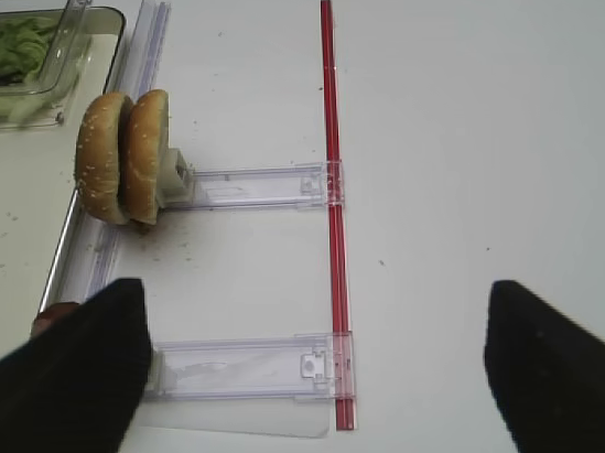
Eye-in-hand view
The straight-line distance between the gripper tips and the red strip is 24 cm.
